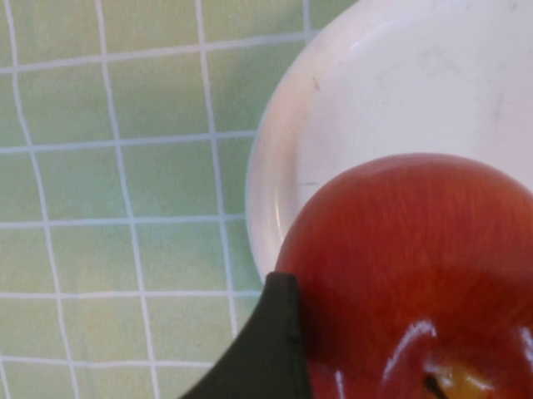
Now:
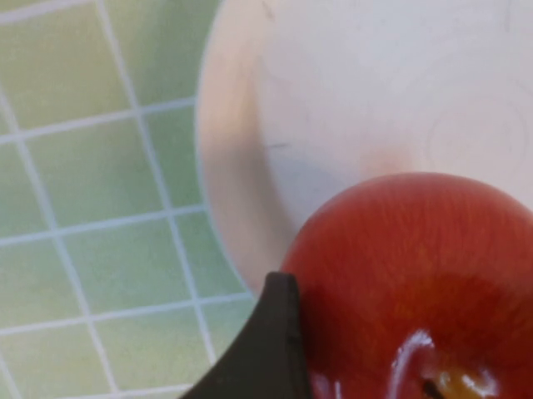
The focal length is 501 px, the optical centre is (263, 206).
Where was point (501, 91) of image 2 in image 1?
out of view
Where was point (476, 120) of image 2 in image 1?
out of view
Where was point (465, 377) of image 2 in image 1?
moved
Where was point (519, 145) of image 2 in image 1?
out of view
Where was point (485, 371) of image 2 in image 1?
moved
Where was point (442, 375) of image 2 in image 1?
moved
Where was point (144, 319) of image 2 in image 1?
hidden
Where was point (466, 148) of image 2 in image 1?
out of view
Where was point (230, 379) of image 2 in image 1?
on the gripper
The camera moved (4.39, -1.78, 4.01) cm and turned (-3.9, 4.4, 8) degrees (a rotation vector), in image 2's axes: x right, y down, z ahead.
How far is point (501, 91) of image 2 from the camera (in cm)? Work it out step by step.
Match in image 1: out of view, so can't triangulate
Estimated depth ≈ 16.9 cm
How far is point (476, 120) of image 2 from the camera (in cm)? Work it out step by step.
Match in image 1: out of view, so can't triangulate
Estimated depth ≈ 17.2 cm
